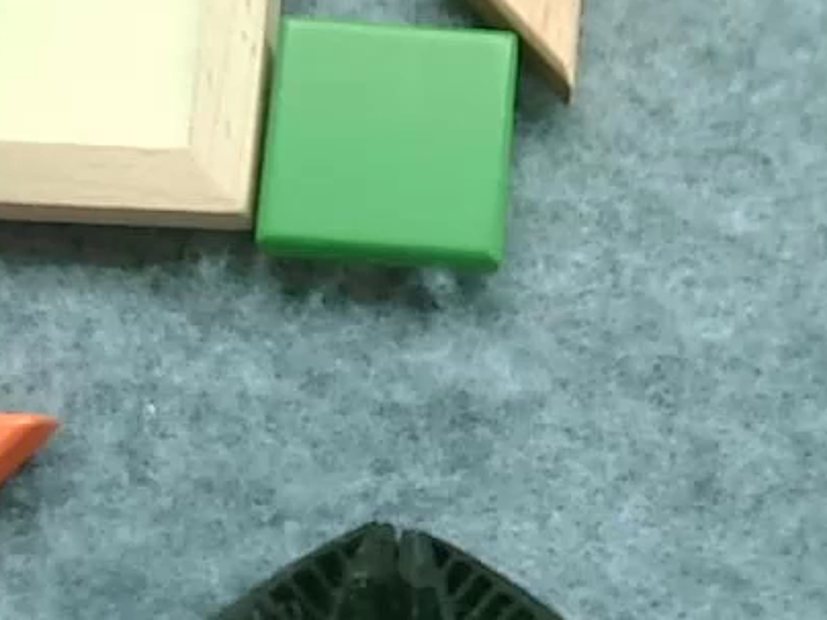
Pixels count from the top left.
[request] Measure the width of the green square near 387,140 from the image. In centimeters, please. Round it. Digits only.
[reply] 3
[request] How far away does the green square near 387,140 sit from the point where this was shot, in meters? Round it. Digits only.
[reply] 0.13
